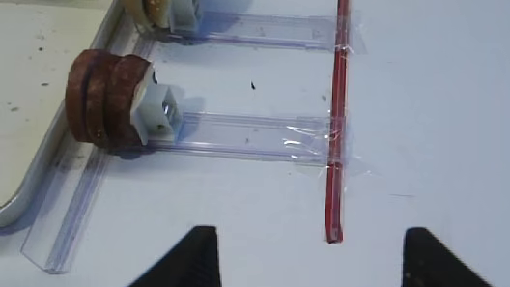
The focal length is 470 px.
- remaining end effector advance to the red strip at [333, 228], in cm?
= 16.3
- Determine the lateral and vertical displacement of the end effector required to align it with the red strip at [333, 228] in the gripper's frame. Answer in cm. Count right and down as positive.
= (1.6, 9.7)
